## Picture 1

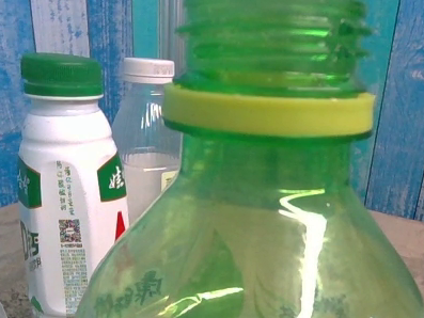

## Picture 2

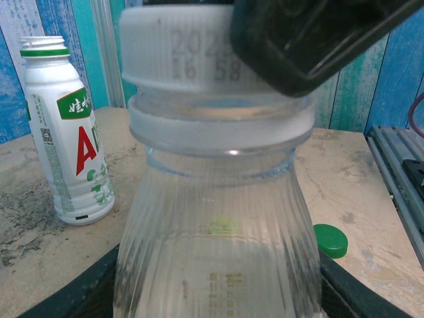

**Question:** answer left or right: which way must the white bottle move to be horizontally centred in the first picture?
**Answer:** right

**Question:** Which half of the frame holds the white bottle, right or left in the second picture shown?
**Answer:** left

